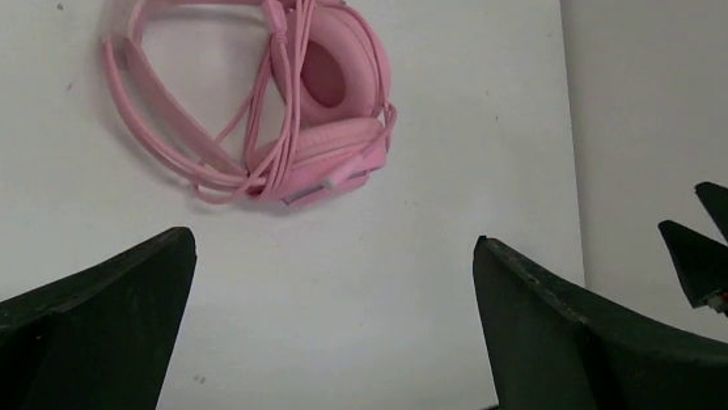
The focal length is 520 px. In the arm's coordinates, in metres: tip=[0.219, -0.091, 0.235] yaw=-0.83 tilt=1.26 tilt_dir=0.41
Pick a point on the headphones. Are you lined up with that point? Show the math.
Headphones: at (324, 58)
Going straight down, the gripper lands at: (69, 271)
Gap right in the image ≈ 0.138 m
Gap up in the image ≈ 0.166 m
Image right, in the arm's axes = (cos(yaw), sin(yaw)) = (cos(-0.83), sin(-0.83)) = (0.675, -0.738)
Image up, in the arm's axes = (-sin(yaw), cos(yaw)) = (0.738, 0.675)
Move = gap right × image right + gap up × image up = 0.138 × (0.675, -0.738) + 0.166 × (0.738, 0.675) = (0.216, 0.010) m
Goal = tip + move = (0.219, -0.091) + (0.216, 0.010) = (0.435, -0.081) m
Length of the move = √(0.216² + 0.010²) = 0.216 m
Lined up (within 0.02 m)? 0.216 ≥ 0.02, so no
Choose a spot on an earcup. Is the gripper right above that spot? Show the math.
Earcup: at (339, 88)
Going straight down, the gripper lands at: (69, 271)
Gap right in the image ≈ 0.154 m
Gap up in the image ≈ 0.146 m
Image right, in the arm's axes = (cos(yaw), sin(yaw)) = (cos(-0.83), sin(-0.83)) = (0.675, -0.738)
Image up, in the arm's axes = (-sin(yaw), cos(yaw)) = (0.738, 0.675)
Move = gap right × image right + gap up × image up = 0.154 × (0.675, -0.738) + 0.146 × (0.738, 0.675) = (0.212, -0.015) m
Goal = tip + move = (0.219, -0.091) + (0.212, -0.015) = (0.431, -0.106) m
Length of the move = √(0.212² + (-0.015)²) = 0.213 m
Lined up (within 0.02 m)? 0.213 ≥ 0.02, so no
